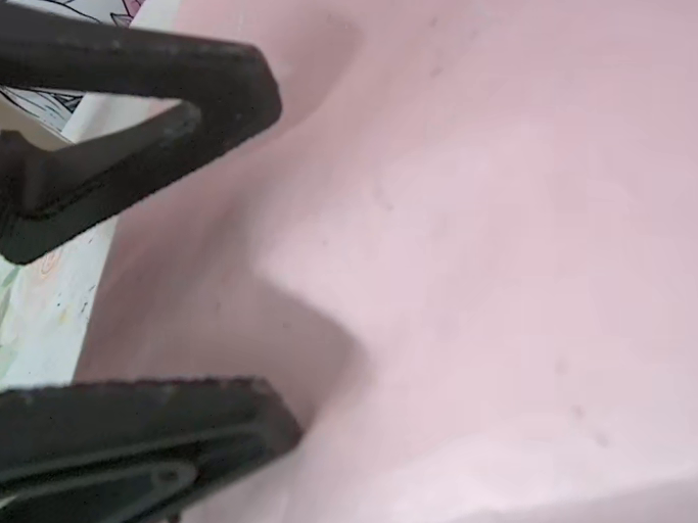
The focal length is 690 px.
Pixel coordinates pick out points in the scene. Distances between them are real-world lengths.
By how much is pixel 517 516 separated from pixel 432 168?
0.041 m

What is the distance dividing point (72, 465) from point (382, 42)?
7.5cm

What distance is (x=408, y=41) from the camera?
0.106 metres

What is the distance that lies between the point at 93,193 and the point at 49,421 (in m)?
0.069

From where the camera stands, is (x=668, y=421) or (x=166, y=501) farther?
(x=166, y=501)

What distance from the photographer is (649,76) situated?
73 millimetres

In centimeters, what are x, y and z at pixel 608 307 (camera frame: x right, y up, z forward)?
(2.4, -0.4, 6.7)

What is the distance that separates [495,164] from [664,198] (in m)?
0.021

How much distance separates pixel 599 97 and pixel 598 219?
1.4cm

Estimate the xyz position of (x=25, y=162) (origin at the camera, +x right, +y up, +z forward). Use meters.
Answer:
(-0.068, 0.019, 0.139)

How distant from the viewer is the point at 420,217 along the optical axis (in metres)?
0.088

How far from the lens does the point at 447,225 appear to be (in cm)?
8.5

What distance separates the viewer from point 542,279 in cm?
7.3

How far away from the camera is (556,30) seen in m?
0.084

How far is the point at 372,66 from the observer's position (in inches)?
4.34

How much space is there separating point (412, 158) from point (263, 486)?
0.045 m

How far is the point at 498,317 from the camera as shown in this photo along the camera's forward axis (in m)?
0.075

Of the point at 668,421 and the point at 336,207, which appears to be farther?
the point at 336,207

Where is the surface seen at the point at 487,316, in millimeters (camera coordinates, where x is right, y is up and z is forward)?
(15, -6, 76)

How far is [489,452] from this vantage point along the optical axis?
2.80 inches
